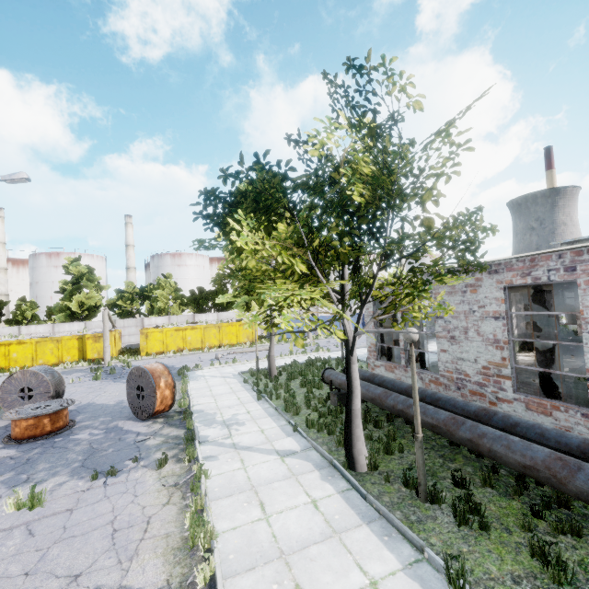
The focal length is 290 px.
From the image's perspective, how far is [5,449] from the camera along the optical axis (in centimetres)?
961

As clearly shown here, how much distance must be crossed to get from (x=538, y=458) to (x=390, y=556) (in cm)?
301

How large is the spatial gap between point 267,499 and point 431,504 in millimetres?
3304

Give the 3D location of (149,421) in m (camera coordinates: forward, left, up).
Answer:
(11.25, 5.54, -4.87)

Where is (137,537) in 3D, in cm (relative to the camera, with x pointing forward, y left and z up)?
(543, 290, -449)

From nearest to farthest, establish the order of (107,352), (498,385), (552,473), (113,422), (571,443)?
(552,473), (571,443), (498,385), (113,422), (107,352)

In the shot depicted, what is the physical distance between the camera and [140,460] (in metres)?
8.31

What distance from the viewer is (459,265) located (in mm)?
7406

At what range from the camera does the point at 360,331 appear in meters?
6.39

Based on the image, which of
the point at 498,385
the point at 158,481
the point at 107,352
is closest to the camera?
the point at 158,481

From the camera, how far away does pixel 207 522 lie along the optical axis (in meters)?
5.11

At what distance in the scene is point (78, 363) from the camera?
1029 inches

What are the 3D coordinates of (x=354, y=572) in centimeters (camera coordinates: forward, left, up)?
(445, -91, -421)

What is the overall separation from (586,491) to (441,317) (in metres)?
6.74

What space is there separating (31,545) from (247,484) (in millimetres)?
4005

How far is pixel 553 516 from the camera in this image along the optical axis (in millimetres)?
5301

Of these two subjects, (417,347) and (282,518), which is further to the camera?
(417,347)

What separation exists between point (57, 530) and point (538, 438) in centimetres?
970

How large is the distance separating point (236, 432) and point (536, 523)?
7.64 meters

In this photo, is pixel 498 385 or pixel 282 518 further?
pixel 498 385

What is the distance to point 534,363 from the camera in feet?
52.7

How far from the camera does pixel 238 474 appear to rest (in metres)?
7.30
